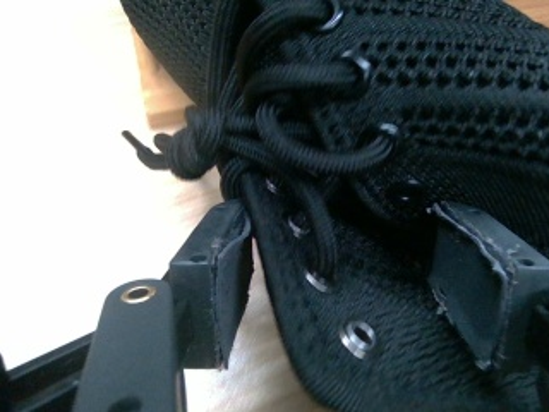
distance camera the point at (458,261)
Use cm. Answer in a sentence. The z-distance from the camera to the point at (458,261) is 8.1 centimeters.
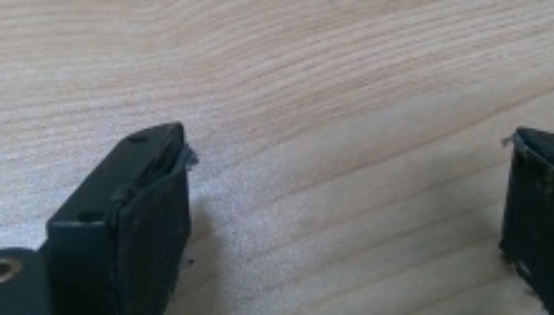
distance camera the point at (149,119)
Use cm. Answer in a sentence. The z-distance from the camera to the point at (149,119) is 12.1 centimeters.
